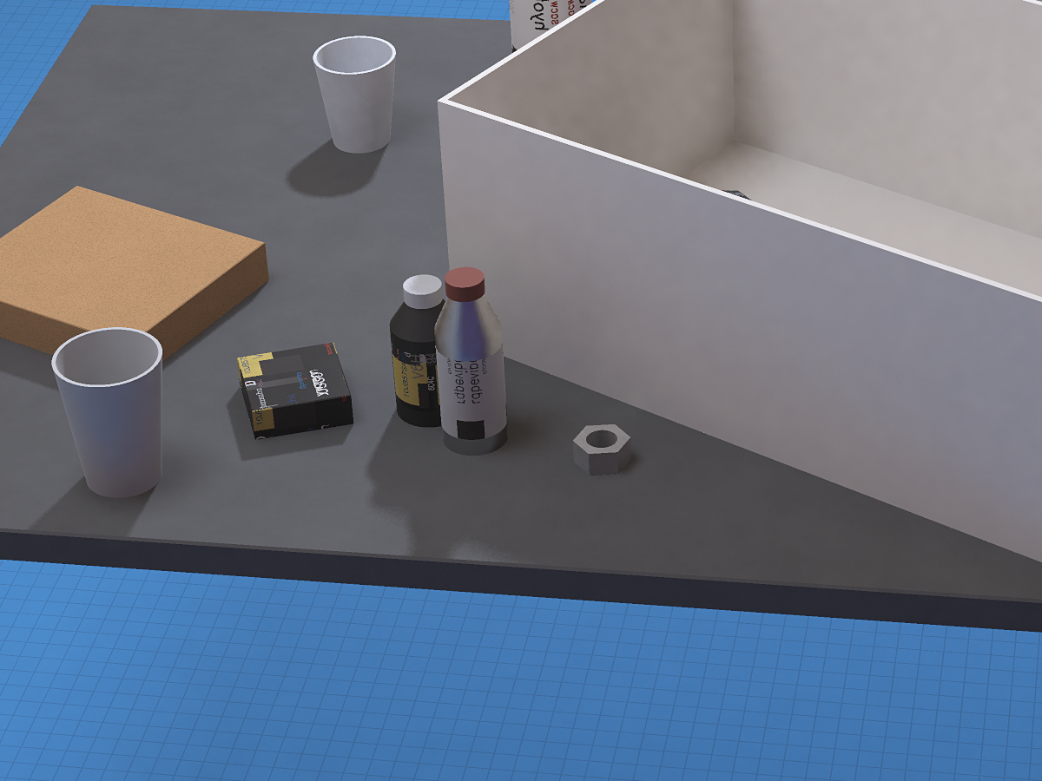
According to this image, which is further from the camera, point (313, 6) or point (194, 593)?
point (313, 6)

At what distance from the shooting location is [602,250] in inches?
96.34

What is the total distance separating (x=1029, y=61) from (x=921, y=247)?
0.611 ft

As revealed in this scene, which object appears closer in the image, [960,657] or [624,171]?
[624,171]

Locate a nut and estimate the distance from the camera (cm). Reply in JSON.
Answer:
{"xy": [602, 449], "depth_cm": 242.2}

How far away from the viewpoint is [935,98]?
2.685m

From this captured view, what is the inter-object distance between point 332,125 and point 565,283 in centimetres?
46.0

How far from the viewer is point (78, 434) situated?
240.9 centimetres

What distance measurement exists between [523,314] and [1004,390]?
44.9 centimetres

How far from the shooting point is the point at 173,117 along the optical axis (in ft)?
9.678

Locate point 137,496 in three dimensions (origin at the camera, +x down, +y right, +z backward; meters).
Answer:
(0.082, -0.295, -2.437)

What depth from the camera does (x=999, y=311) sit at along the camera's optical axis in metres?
2.223

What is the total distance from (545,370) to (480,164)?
0.182 meters

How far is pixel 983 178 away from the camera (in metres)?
2.693

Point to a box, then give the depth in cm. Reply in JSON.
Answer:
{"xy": [120, 272], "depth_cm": 264.4}

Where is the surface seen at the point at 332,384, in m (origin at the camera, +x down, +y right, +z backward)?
(-0.004, -0.149, -2.504)

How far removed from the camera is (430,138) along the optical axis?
289.2 centimetres

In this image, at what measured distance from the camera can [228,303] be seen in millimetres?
2653

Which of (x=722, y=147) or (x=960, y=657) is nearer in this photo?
(x=722, y=147)
